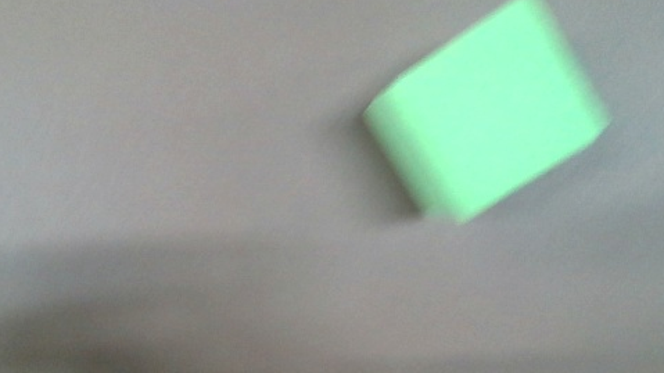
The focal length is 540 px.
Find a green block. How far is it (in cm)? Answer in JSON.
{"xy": [501, 106], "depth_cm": 20.3}
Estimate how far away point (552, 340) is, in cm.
26.8
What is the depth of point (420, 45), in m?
0.256
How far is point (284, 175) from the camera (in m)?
0.268
